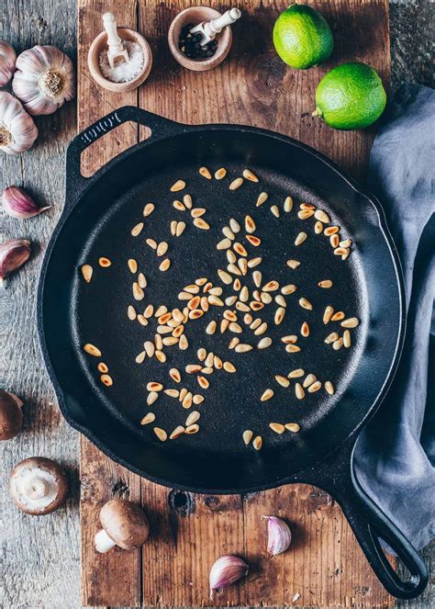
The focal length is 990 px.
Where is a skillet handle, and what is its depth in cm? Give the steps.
Position in the image: (369, 523)
Opposite edges: (327, 460), (418, 594)
Size in pixels = sqrt((418 - 327)^2 + (594 - 460)^2) = 162 px
Physical size ≈ 11.7 cm
Distance from the camera = focal length * physical size / size in pixels = 990 * 11.7 / 162 = 71.5 cm
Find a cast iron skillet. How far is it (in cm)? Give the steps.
Position in the image: (195, 257)
Opposite edges: (89, 129), (419, 592)
Size in pixels = sqrt((419 - 89)^2 + (592 - 129)^2) = 569 px
Physical size ≈ 44.7 cm
Distance from the camera = focal length * physical size / size in pixels = 990 * 44.7 / 569 = 77.8 cm
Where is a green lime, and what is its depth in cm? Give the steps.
Position in the image: (351, 96)
Opposite edges: (314, 113), (382, 84)
Size in pixels = sqrt((382 - 314)^2 + (113 - 84)^2) = 74 px
Physical size ≈ 5.4 cm
Distance from the camera = focal length * physical size / size in pixels = 990 * 5.4 / 74 = 72.2 cm
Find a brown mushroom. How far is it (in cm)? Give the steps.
Position in the image: (38, 485)
Opposite edges: (17, 464), (58, 506)
Size in pixels = sqrt((58 - 17)^2 + (506 - 464)^2) = 59 px
Physical size ≈ 4.7 cm
Distance from the camera = focal length * physical size / size in pixels = 990 * 4.7 / 59 = 78.9 cm
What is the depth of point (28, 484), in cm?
78.4
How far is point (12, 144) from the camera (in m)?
0.799
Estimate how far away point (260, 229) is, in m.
0.781
